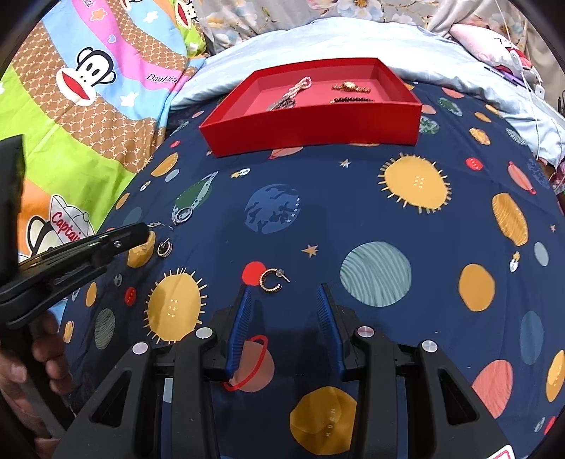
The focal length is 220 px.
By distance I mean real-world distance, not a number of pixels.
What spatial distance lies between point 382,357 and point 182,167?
30.9 cm

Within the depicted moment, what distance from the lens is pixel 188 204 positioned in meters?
0.222

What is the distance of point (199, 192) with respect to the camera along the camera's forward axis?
0.740ft

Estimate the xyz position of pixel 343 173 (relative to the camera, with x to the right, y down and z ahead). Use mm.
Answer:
(54, -58, 188)

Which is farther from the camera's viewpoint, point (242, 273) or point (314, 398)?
point (242, 273)

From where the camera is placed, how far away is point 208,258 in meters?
0.176

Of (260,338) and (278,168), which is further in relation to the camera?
(278,168)

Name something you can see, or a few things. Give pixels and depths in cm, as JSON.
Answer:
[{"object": "bed", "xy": [388, 219], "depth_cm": 15.3}]

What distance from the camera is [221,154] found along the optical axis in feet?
0.813

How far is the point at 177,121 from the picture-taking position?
477mm

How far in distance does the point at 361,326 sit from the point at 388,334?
48 mm

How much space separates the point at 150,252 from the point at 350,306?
0.646 feet

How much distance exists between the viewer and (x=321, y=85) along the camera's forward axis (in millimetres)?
321

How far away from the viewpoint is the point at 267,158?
0.225 m

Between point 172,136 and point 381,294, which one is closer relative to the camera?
point 381,294

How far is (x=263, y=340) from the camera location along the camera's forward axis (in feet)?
0.428

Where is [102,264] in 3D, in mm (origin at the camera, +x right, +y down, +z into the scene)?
(-106, 16, 95)

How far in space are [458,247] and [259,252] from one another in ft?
0.509
